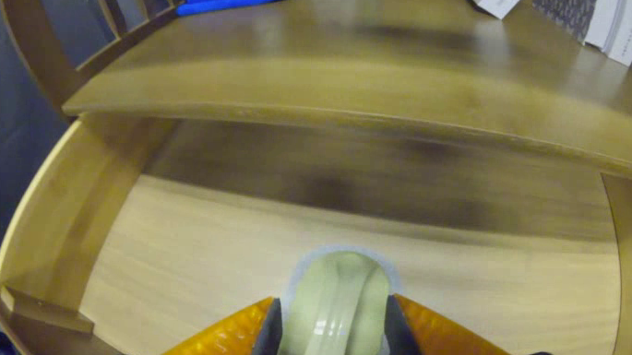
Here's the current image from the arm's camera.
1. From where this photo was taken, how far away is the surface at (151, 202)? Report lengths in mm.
258
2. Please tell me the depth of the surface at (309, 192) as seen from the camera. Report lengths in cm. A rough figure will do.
25
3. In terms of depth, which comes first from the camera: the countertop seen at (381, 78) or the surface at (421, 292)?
countertop seen at (381, 78)
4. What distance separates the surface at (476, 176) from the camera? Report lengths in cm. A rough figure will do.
23
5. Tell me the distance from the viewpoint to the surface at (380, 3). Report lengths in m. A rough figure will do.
0.23
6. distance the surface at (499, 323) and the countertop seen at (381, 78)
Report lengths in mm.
201
